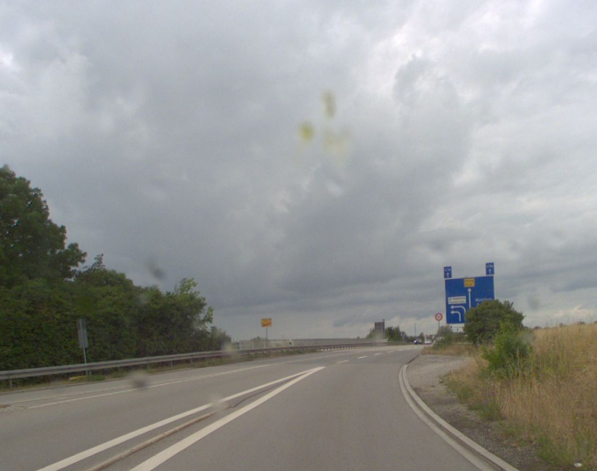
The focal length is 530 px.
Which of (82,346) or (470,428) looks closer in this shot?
(470,428)

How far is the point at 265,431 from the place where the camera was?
8749 millimetres

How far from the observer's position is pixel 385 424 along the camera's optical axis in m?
9.24

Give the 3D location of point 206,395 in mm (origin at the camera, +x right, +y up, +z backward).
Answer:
(-2741, -4717, -15388)

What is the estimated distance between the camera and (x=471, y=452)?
6618mm

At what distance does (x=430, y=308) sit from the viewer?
4031 cm

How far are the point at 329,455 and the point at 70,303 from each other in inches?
1084

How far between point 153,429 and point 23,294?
2386 centimetres

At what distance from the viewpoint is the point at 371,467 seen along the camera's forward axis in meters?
6.02

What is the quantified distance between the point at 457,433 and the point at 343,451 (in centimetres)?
198

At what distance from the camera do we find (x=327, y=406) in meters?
12.0

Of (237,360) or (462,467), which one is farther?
(237,360)

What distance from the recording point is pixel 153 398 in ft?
48.3

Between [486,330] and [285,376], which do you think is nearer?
[285,376]

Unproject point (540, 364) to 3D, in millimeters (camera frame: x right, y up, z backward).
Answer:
(5418, -2828, -11381)

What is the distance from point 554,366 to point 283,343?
42356 millimetres

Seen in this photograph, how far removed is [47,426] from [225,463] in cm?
532

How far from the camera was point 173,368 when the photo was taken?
29.7 metres

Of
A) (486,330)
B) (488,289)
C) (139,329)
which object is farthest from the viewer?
(488,289)

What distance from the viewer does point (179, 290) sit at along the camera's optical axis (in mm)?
37882

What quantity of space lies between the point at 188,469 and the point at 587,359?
8073 millimetres

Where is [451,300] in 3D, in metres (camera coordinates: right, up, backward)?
(11.76, -4.95, -40.00)

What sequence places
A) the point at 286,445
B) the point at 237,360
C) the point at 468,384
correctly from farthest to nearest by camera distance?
the point at 237,360 → the point at 468,384 → the point at 286,445
